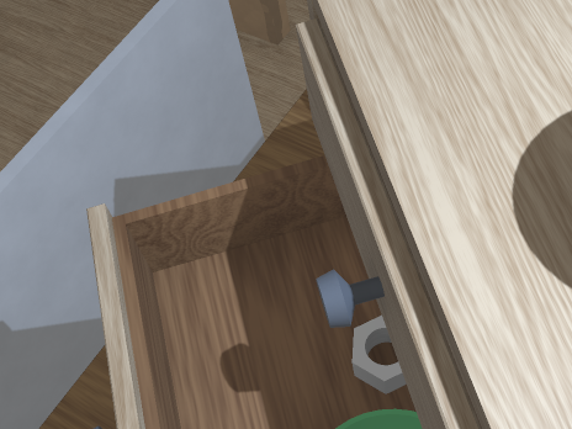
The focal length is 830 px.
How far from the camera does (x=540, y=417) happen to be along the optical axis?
0.942 ft

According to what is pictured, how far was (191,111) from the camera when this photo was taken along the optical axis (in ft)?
3.698

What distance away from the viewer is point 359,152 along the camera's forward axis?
1.260 feet

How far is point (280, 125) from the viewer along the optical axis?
1.031 m

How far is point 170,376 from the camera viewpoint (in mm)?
520

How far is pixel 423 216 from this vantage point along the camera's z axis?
339 millimetres
